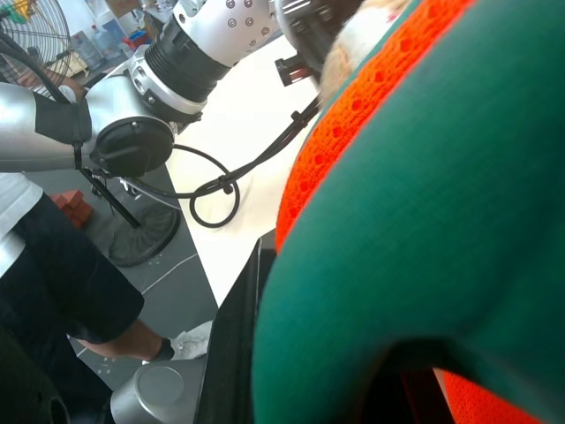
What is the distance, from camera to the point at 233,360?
0.200 ft

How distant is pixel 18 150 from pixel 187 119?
12.4 cm

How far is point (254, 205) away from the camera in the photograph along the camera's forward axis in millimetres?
377

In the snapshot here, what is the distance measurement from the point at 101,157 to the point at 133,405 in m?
0.262

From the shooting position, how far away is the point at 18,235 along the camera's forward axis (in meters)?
0.575

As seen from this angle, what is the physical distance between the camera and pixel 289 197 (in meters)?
0.066

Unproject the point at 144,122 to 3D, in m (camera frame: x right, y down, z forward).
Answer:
(-0.100, -0.067, 0.259)

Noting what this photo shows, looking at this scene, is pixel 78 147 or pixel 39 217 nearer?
pixel 78 147

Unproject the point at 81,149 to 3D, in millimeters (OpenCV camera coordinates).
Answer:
(-150, -47, 264)

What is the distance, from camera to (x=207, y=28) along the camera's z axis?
0.226 metres

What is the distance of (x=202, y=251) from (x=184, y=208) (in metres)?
0.069

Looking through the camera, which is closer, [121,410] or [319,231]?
[319,231]

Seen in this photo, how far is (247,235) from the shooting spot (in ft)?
1.158

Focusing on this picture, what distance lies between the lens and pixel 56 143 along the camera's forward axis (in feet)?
0.844

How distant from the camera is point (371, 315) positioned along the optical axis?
2.00 inches

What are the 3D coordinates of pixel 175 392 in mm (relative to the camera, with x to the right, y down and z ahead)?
(-110, 193, 369)

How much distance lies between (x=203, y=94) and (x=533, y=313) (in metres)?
0.257

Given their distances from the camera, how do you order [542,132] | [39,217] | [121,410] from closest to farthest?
1. [542,132]
2. [121,410]
3. [39,217]

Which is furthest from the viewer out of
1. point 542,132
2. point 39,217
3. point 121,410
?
point 39,217

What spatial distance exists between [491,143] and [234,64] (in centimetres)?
23.6

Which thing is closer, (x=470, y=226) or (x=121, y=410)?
(x=470, y=226)

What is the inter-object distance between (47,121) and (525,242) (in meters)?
0.299

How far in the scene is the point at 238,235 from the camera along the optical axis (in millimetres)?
358
